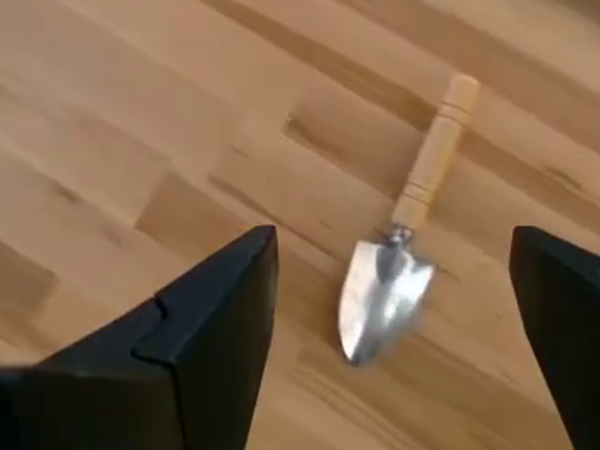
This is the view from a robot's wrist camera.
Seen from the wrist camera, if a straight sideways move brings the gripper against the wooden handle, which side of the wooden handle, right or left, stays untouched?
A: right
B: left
A
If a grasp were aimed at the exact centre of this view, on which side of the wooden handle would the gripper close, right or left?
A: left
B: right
A
